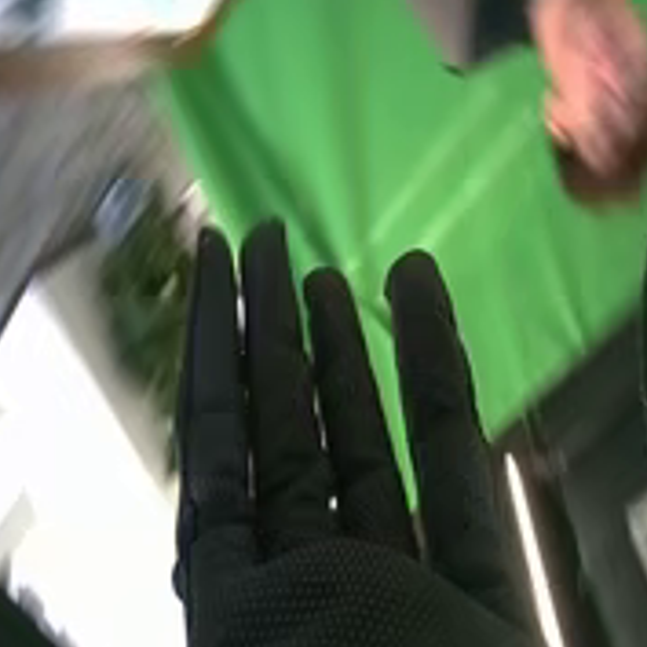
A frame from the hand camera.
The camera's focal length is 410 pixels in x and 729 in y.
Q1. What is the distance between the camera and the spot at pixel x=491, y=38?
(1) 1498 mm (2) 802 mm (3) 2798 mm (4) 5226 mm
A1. 2

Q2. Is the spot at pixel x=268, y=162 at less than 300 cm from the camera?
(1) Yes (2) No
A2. 1

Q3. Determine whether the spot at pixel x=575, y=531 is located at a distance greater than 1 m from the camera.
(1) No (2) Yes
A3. 2

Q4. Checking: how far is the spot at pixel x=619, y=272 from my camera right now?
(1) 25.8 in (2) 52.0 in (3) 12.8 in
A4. 2

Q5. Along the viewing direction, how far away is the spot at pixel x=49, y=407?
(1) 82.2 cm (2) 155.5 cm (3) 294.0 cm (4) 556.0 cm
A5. 3

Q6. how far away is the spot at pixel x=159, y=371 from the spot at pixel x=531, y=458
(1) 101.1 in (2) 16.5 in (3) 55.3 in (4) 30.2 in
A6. 1

